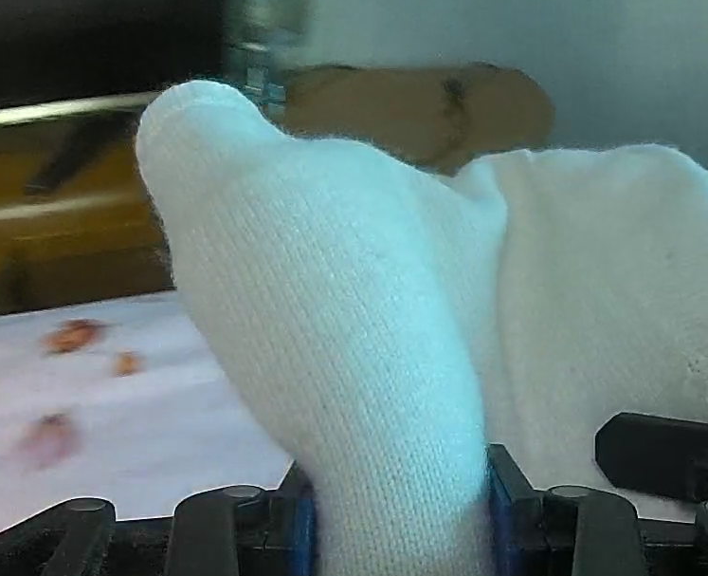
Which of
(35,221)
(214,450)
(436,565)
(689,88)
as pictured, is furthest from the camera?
(689,88)

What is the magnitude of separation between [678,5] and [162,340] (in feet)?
3.539

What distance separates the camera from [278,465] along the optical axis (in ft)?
1.081

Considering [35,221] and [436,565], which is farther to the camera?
[35,221]

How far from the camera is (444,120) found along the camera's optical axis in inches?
34.66

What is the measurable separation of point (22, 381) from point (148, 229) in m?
0.312

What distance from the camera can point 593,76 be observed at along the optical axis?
1124 millimetres

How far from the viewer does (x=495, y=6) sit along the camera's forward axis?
1.008 meters

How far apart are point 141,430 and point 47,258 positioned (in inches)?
13.81

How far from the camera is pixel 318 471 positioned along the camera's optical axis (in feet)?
0.372

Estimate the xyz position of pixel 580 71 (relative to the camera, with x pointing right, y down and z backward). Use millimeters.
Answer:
(370, -357, -1113)

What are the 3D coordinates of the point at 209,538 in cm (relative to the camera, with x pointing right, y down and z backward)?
(-1.9, 3.2, -8.8)

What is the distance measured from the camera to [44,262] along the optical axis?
626mm

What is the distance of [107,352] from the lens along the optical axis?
1.251 feet

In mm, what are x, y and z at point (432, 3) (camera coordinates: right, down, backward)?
(109, -408, -979)

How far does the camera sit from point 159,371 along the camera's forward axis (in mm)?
372

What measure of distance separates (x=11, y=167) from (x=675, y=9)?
1.043 meters

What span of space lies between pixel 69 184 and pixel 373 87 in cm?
43.8

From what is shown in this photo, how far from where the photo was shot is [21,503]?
294 mm

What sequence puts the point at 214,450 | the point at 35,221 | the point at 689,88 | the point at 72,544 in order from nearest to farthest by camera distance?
the point at 72,544 → the point at 214,450 → the point at 35,221 → the point at 689,88

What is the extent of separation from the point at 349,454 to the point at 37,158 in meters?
0.699

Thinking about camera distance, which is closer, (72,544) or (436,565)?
(72,544)
